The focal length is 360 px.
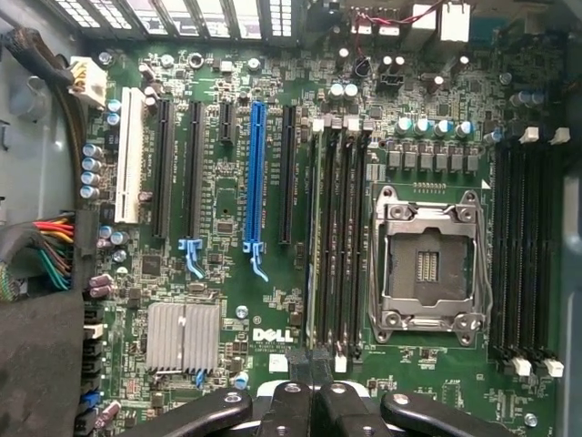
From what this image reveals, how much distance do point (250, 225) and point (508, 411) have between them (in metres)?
0.214

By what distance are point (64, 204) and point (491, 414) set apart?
0.316 m

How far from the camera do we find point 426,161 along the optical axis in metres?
0.237

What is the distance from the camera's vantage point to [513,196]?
0.784ft

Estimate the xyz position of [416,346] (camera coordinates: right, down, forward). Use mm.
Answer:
(85, 83, 239)

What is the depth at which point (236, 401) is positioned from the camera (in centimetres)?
8.7

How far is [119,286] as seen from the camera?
0.238m

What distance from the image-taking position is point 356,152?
0.239m

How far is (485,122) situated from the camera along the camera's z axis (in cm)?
24.2

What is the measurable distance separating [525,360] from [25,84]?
1.100 feet

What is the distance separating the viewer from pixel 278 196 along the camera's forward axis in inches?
9.48

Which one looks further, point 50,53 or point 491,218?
point 491,218

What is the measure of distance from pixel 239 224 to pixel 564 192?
0.222 metres

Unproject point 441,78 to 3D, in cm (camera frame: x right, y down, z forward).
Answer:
(9.9, -9.4, 23.1)

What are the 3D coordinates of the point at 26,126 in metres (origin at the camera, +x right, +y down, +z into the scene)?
(-0.147, -0.054, 0.198)

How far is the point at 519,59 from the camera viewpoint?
0.803 ft

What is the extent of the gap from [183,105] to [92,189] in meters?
0.082

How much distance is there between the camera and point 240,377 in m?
0.234

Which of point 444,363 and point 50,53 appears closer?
point 50,53
